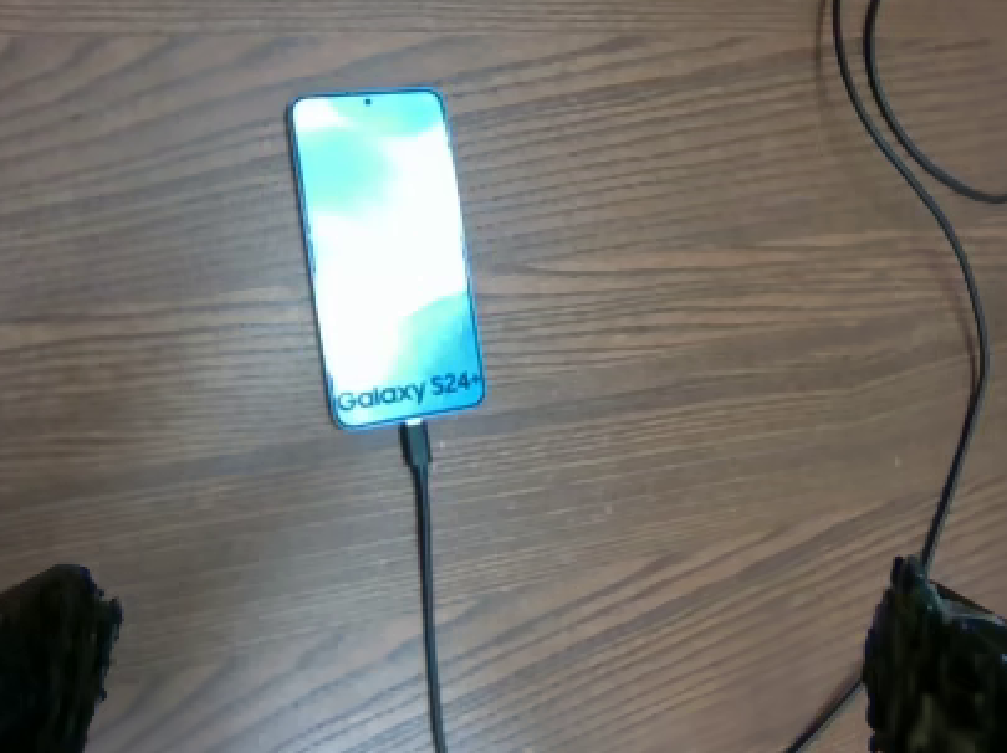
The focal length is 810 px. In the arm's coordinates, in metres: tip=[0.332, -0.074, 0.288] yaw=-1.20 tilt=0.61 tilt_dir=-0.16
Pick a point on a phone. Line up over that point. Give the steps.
Phone: at (374, 140)
Where the gripper would land: (283, 438)
Offset right in the image ≈ 0.039 m
Offset up in the image ≈ 0.141 m
Image right, in the arm's axes = (cos(yaw), sin(yaw)) = (cos(-1.20), sin(-1.20)) = (0.362, -0.932)
Image up, in the arm's axes = (-sin(yaw), cos(yaw)) = (0.932, 0.362)
Move = offset right * image right + offset up * image up = 0.039 * (0.362, -0.932) + 0.141 * (0.932, 0.362) = (0.146, 0.015) m
Goal = tip + move = (0.332, -0.074) + (0.146, 0.015) = (0.478, -0.059) m
Distance to move = sqrt(0.146^2 + 0.015^2) = 0.147 m
Lined up already (within 0.02 m)? 0.147 >= 0.02, so no
